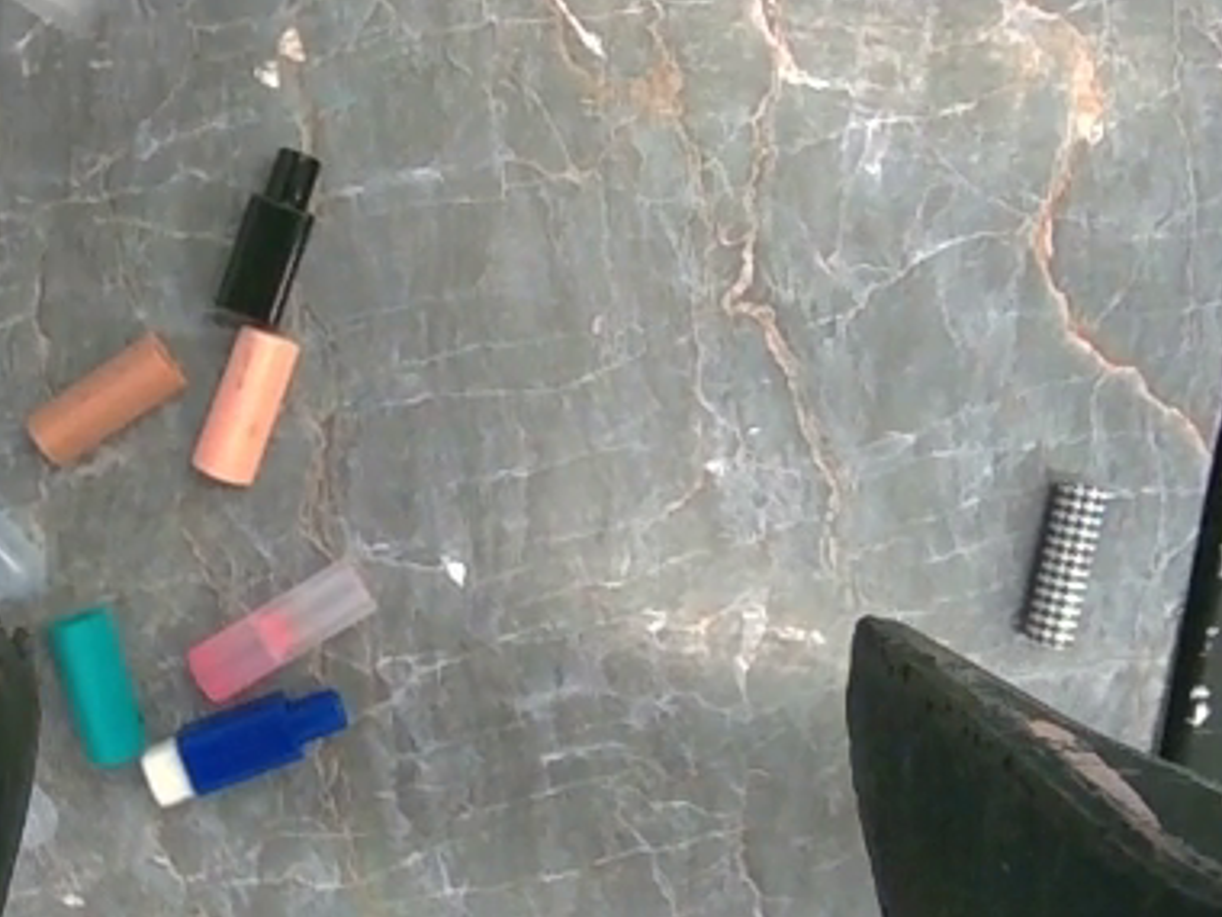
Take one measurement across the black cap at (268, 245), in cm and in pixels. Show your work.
Real span ~ 3.5 cm
Opposite edges: (243, 322), (300, 151)
Span in pixels = sqrt((300 - 243)**2 + (322 - 151)**2) = 180 px
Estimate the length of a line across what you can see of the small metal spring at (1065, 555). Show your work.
Real span ~ 3.5 cm
Opposite edges: (1044, 645), (1083, 482)
Span in pixels = sqrt((1083 - 1044)**2 + (645 - 482)**2) = 168 px
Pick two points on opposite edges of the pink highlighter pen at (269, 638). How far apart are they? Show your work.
Real span ~ 3.8 cm
Opposite edges: (195, 682), (362, 584)
Span in pixels = sqrt((362 - 195)**2 + (682 - 584)**2) = 194 px
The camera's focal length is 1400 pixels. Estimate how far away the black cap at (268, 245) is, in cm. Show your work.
Distance from the camera = focal length * real span / span in pixels = 1400 * 3.5 / 180 = 27.2 cm
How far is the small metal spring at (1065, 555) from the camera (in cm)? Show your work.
Distance from the camera = focal length * real span / span in pixels = 1400 * 3.5 / 168 = 29.2 cm
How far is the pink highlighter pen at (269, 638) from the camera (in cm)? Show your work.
Distance from the camera = focal length * real span / span in pixels = 1400 * 3.8 / 194 = 27.4 cm
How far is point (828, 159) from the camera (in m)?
0.285
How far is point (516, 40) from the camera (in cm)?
27.8
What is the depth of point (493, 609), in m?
0.292
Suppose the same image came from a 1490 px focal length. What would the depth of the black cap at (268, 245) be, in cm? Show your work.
Distance from the camera = focal length * real span / span in pixels = 1490 * 3.5 / 180 = 29.0 cm
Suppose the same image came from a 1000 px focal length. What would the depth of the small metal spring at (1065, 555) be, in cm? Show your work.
Distance from the camera = focal length * real span / span in pixels = 1000 * 3.5 / 168 = 20.8 cm
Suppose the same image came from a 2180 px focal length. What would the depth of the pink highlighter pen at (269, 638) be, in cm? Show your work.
Distance from the camera = focal length * real span / span in pixels = 2180 * 3.8 / 194 = 42.7 cm
